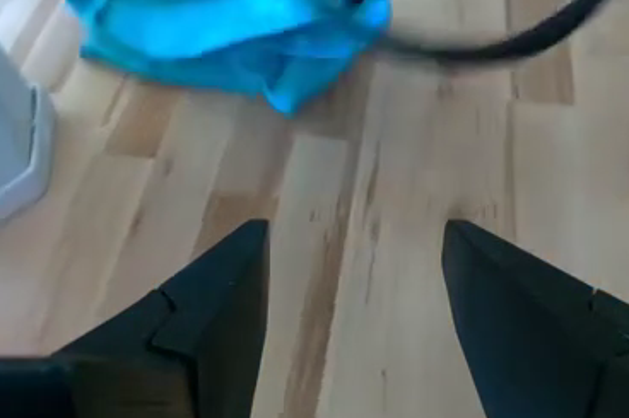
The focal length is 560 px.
Do you know how far the fingertips are from the blue towel at (199, 21) in centimetres? 30.2
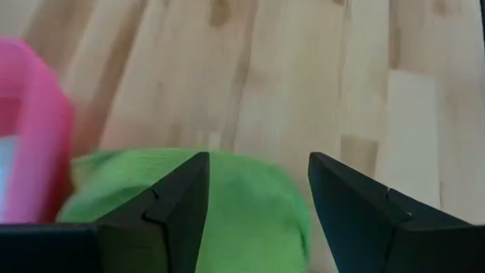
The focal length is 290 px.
Do you know how far the fingertips are from the green towel at (256, 234) in centimetres? 10.5
